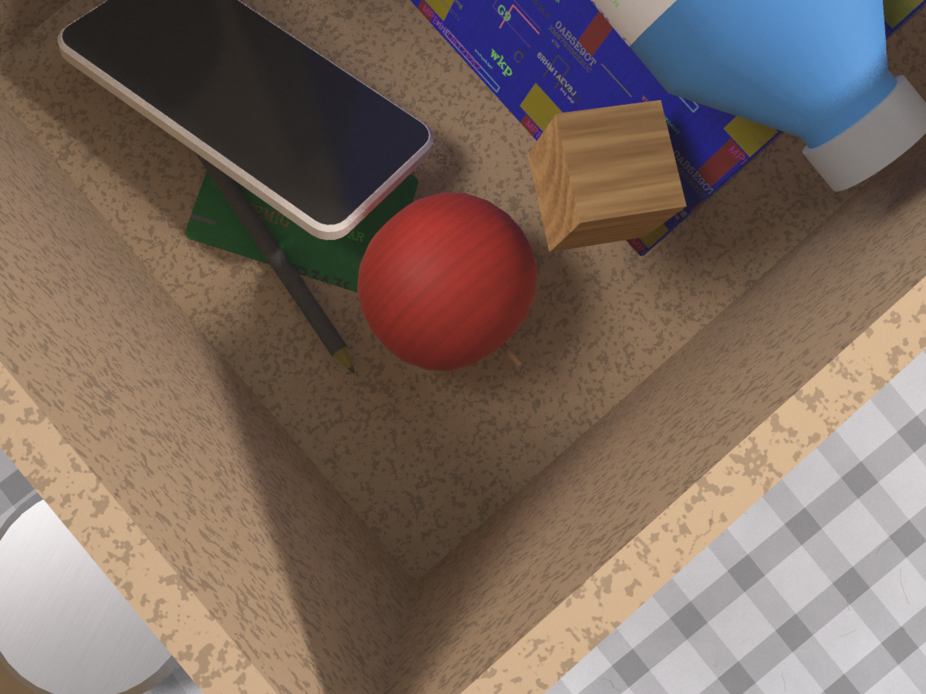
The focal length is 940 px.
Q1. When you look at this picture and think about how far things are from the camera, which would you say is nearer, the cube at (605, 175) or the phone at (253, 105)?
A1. cube

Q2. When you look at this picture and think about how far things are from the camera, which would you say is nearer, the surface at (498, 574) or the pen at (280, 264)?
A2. surface at (498, 574)

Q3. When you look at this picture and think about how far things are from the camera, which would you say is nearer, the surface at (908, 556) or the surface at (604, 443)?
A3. surface at (604, 443)

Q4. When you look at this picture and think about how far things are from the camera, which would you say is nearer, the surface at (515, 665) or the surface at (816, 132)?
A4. surface at (515, 665)

